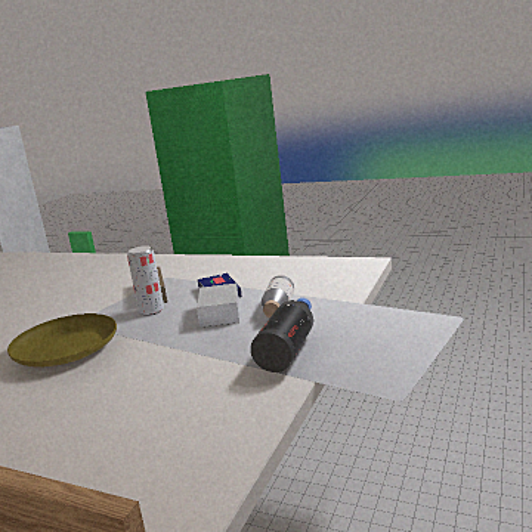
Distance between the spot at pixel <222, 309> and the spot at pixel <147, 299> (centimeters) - 17.7 cm
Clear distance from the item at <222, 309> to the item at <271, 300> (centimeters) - 4.4 cm
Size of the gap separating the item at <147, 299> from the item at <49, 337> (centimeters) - 7.0 cm
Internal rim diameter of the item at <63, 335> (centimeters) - 19.3 cm
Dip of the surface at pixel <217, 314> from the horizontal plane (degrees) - 89 deg
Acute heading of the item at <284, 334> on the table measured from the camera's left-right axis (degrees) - 71 deg
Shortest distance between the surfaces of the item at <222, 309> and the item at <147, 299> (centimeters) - 8.1 cm
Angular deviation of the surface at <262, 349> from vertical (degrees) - 0 deg
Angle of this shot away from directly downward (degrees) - 71 deg
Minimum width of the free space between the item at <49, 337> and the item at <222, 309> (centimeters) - 15.2 cm
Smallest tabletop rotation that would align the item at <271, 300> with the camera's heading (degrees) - 13 deg
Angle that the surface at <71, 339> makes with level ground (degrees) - 1 deg
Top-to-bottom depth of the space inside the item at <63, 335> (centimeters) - 2.4 cm
